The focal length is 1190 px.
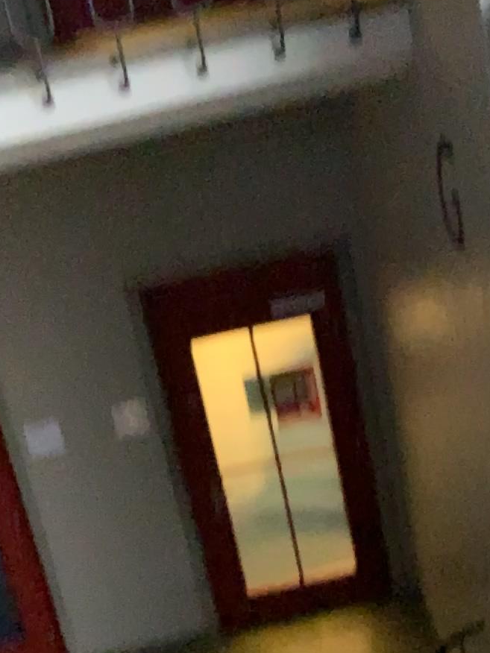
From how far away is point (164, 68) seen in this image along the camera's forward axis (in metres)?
4.41

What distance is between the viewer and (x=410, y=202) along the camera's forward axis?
16.1 ft

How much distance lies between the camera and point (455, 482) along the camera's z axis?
4916mm

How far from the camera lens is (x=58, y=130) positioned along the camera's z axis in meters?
4.28

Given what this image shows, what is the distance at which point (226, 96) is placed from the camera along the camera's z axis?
4490 mm

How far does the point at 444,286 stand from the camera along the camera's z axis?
15.0ft

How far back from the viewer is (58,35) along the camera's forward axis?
4.21 m
